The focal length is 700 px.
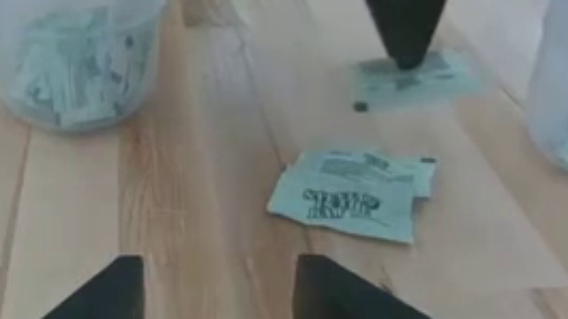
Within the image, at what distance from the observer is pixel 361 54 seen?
1.428ft

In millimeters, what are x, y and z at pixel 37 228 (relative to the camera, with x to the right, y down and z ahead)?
(-105, 29, 282)

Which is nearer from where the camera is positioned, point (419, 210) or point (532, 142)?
point (419, 210)

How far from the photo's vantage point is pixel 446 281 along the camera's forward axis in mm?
287

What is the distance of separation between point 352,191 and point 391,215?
0.021 m

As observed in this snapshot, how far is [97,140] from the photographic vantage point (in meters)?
0.338

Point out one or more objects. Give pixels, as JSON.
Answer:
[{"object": "packet", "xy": [416, 80]}]

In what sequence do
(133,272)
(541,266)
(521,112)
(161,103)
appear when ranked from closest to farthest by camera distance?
(133,272), (541,266), (161,103), (521,112)

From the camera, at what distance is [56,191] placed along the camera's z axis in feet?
0.992

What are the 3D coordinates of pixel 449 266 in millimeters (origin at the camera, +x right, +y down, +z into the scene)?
(64, 43, 294)

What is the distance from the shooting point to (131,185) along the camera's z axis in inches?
12.32

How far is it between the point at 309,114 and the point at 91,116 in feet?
0.379

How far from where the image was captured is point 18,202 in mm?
294

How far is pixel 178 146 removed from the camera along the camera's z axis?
340 mm

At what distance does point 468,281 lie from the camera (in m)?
0.288

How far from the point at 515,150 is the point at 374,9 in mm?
101

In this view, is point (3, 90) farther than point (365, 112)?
No

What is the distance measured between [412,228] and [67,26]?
17.2 centimetres
